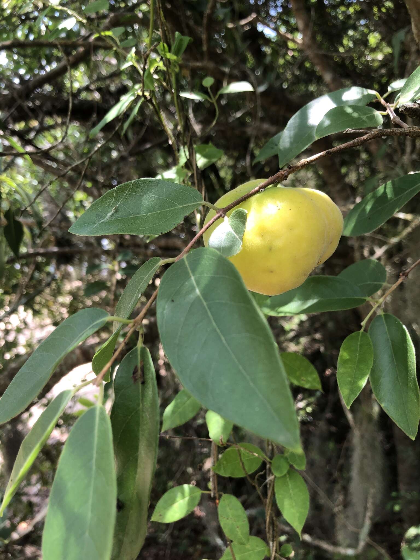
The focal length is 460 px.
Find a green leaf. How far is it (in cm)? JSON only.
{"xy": [224, 346], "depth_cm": 16.0}
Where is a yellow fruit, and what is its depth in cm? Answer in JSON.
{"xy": [282, 235], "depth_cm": 23.2}
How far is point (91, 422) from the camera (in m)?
0.17
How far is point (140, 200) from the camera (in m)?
0.22
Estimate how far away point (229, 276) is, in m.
0.17
